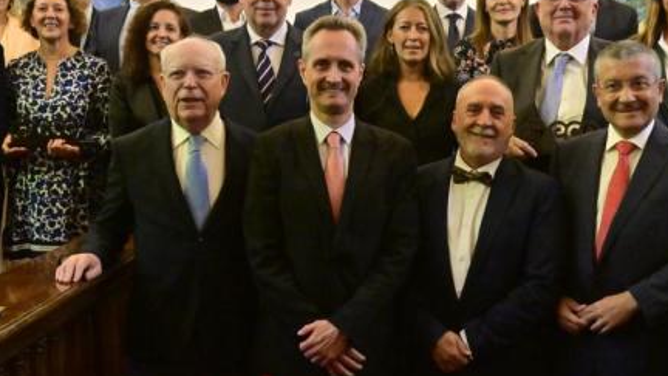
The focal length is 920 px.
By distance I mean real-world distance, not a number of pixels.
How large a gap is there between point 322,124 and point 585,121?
0.94 m

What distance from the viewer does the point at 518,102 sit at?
9.67 ft

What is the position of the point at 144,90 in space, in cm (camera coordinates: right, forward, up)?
(-64, 317, 33)

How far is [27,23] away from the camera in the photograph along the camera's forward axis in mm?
3651

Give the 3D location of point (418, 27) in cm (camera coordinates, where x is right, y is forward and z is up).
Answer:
(27, 287, 50)

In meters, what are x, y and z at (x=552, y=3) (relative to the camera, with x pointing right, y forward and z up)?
(0.69, 2.86, 0.58)

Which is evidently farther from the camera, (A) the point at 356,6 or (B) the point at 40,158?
(A) the point at 356,6

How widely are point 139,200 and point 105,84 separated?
3.34 ft

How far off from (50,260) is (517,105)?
1.49 m

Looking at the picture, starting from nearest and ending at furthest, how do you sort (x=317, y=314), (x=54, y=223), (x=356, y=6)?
(x=317, y=314)
(x=54, y=223)
(x=356, y=6)

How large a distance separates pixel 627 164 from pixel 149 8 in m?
1.76

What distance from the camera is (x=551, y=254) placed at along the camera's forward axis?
7.60 ft

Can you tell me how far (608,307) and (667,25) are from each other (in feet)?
5.29

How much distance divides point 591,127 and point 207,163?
1.21m

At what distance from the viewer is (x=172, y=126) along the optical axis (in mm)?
2486

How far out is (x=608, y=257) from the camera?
2304 millimetres

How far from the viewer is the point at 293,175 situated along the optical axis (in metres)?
2.34

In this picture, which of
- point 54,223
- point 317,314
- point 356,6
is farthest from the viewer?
point 356,6

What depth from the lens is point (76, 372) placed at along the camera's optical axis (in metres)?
2.56

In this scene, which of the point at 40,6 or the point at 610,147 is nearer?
the point at 610,147

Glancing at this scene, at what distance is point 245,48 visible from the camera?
3368 mm

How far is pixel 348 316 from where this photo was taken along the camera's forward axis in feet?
7.40

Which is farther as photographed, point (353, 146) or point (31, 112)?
point (31, 112)
